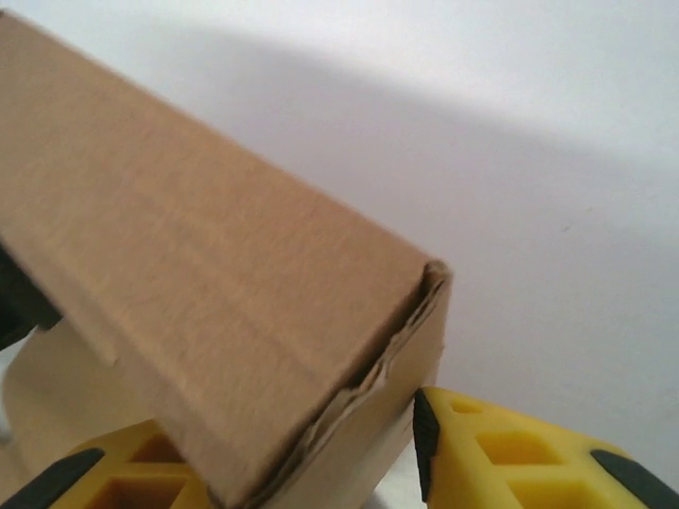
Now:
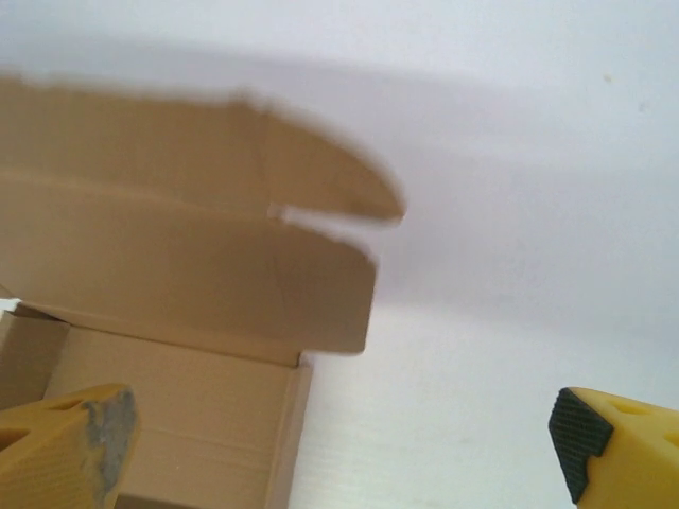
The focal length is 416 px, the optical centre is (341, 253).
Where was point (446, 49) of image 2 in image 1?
out of view
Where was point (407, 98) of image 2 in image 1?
[650, 49]
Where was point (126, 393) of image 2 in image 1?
on the gripper
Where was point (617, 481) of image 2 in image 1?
on the gripper
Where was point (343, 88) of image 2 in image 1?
[535, 31]
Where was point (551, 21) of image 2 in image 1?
out of view
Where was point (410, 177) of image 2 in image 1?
[626, 182]
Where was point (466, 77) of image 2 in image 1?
out of view
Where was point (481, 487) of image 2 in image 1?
out of view
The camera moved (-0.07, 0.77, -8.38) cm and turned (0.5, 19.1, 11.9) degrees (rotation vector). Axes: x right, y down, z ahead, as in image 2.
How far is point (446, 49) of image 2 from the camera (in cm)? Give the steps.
In image 1: out of view, so can't triangulate
Depth: about 27.5 cm
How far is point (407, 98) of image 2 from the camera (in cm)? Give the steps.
In image 1: (650, 49)
Lens distortion: small
Without the rotation = (650, 49) rotated by (-0.5, -19.1, -11.9) degrees = (434, 45)
Disparity in y = 45 - 98 = -53 px
Pixels from centre = 45 - 253 = -208 px
Depth = (focal length * move down - pixels from centre * move ahead) / disparity = (416 * 0.77 - (-208) * (-8.38)) / (-53) = (320.32 - 1743.04) / (-53) = -1422.72 / (-53) = 26.8 cm
